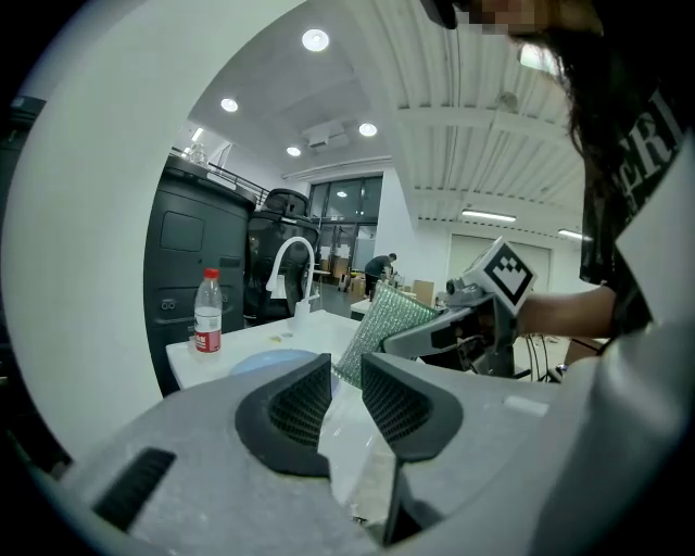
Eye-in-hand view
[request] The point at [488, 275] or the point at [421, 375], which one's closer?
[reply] the point at [421, 375]
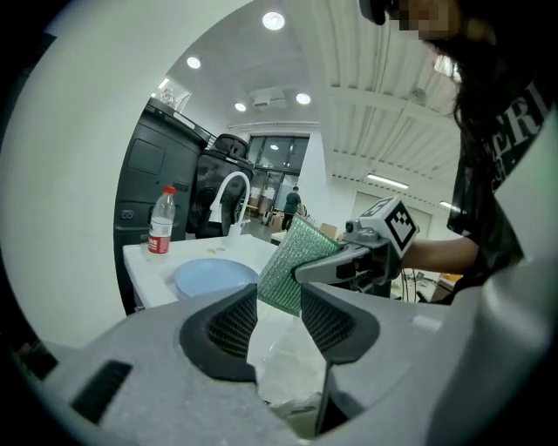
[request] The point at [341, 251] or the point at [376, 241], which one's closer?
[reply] the point at [376, 241]
